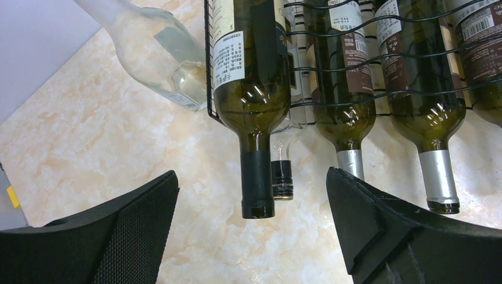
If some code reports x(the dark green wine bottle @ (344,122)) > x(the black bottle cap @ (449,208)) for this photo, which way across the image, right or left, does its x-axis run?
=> left
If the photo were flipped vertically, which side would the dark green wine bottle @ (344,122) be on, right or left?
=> right
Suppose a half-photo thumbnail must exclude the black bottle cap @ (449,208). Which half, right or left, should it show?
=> left
